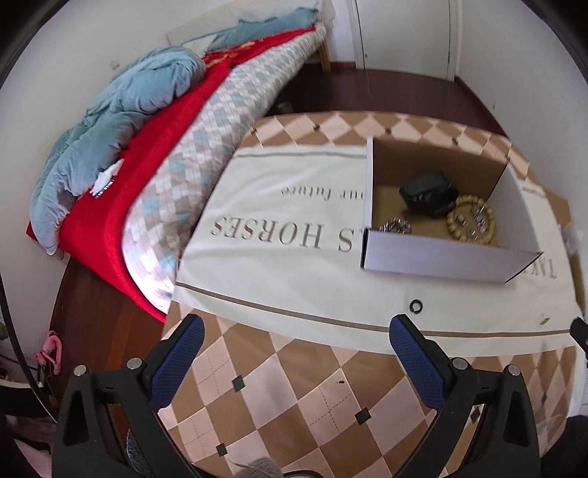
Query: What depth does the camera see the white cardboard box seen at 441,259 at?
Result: Around 16.2 cm
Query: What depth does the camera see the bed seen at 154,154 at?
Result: Around 35.0 cm
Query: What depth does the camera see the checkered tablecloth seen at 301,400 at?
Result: Around 16.9 cm
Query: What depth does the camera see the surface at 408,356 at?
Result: Around 8.4 cm
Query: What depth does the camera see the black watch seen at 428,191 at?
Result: Around 19.1 cm
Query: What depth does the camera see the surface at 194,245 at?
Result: Around 27.6 cm
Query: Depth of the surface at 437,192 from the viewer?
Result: Around 19.2 cm
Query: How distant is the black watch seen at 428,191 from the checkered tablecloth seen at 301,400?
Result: Around 23.1 cm
